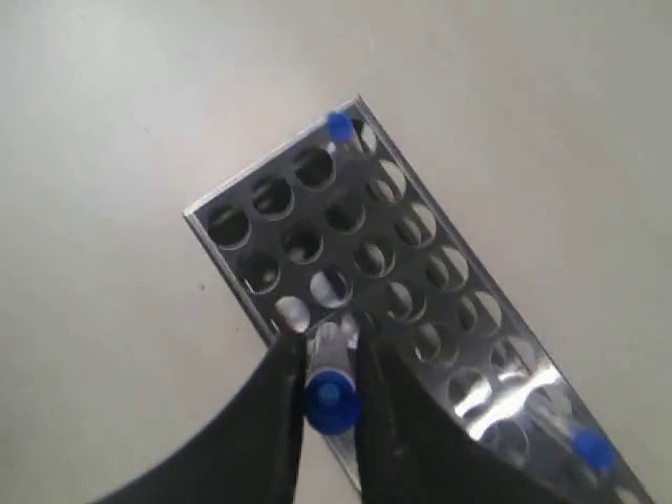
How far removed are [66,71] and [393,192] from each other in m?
0.250

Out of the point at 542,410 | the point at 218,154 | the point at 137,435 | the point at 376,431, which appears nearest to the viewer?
the point at 376,431

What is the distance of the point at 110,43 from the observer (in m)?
0.362

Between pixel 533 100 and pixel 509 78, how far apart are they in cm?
2.3

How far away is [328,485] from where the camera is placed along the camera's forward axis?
0.317 m

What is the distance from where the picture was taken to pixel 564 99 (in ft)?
1.197

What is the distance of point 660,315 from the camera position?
341 millimetres

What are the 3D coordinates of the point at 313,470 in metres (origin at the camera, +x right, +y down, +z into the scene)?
(-0.013, 0.147, 0.319)

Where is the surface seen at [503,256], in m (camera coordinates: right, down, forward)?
(0.112, 0.017, 0.345)

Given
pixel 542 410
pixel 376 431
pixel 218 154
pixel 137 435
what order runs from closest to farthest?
pixel 376 431, pixel 542 410, pixel 137 435, pixel 218 154

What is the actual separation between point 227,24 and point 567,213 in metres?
0.269

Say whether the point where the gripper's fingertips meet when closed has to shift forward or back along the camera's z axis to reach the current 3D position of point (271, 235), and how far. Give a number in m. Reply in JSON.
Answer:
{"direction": "forward", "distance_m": 0.135}

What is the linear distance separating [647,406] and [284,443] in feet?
1.109

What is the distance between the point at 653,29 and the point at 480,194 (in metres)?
0.178

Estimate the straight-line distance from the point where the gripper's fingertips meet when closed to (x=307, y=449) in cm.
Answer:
22.6

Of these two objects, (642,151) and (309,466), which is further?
(642,151)

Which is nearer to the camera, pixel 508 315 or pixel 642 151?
pixel 508 315

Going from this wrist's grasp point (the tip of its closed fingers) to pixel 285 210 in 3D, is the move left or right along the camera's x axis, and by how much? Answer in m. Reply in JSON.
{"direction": "left", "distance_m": 0.024}

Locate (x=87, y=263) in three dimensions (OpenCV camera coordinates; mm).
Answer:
(-159, 20, 335)

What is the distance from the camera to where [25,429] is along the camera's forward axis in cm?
31.6

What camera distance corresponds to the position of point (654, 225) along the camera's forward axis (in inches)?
13.83

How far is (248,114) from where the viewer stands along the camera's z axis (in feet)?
1.168

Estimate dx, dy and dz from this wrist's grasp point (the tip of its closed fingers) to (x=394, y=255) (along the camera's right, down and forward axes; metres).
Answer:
(0.030, -0.020, 0.137)

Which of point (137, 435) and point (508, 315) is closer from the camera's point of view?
point (508, 315)

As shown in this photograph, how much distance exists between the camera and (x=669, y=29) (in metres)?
0.375

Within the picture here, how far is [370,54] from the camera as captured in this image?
0.367 meters

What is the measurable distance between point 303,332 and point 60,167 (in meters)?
0.214
